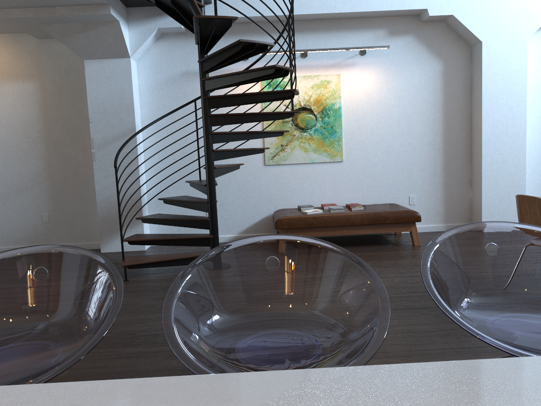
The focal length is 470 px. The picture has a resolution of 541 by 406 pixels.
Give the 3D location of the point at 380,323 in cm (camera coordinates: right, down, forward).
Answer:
(24, 26, 103)

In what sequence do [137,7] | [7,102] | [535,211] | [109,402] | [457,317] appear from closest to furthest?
[109,402], [457,317], [535,211], [137,7], [7,102]

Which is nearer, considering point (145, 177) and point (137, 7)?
point (137, 7)

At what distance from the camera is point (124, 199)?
627 centimetres

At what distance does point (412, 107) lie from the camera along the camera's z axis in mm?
6513

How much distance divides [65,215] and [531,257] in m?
6.38

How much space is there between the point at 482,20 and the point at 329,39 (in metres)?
1.98

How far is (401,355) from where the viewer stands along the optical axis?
281cm

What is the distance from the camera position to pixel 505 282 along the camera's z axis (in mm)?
1333

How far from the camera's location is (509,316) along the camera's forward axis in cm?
124

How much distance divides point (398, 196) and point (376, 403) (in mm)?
6169

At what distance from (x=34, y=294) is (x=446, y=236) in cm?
116

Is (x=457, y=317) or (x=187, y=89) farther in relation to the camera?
(x=187, y=89)

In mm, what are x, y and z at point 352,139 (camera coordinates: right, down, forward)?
(1148, -882, 6545)

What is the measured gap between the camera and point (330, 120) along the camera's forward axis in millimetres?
6500

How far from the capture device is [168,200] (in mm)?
5626

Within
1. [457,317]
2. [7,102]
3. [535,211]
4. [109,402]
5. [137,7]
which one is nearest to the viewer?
[109,402]

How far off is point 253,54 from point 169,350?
9.18ft

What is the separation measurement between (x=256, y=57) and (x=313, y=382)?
19.9 feet

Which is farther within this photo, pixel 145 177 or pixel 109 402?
pixel 145 177

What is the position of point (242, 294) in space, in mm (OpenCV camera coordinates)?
(-76, 250, 1283)

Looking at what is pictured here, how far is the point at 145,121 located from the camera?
6.46 meters

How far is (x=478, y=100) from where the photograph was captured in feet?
20.7
